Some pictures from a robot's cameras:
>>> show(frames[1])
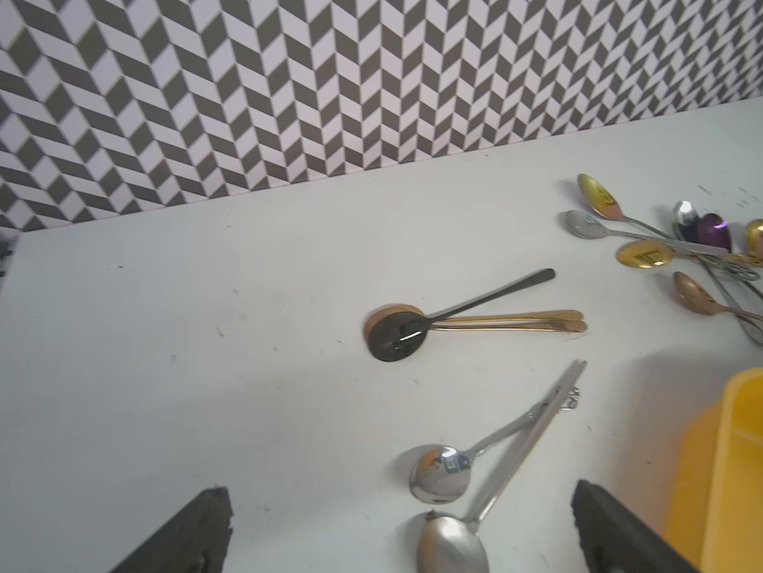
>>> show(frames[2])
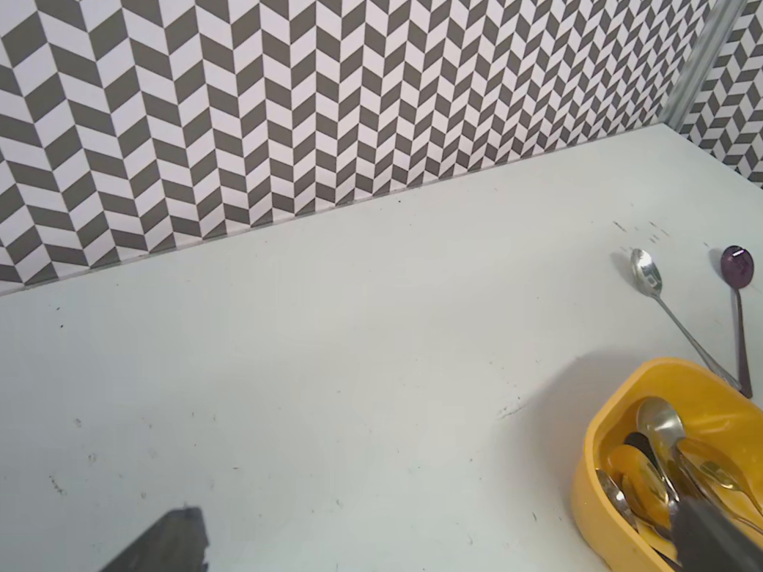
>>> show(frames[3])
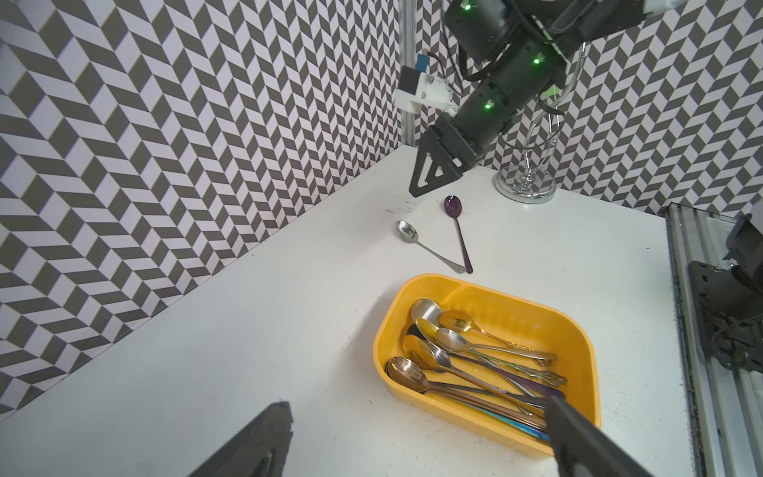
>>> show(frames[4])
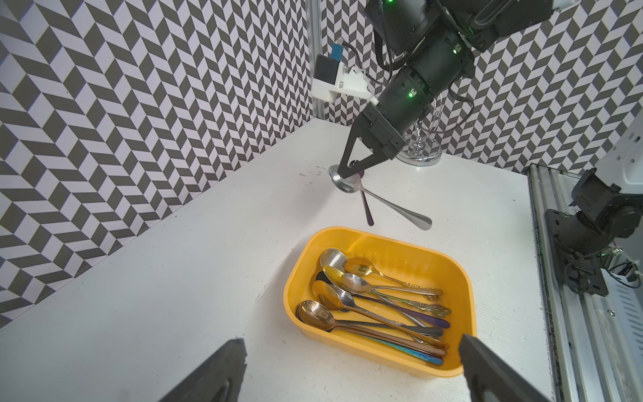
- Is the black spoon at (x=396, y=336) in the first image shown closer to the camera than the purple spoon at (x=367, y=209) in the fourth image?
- Yes.
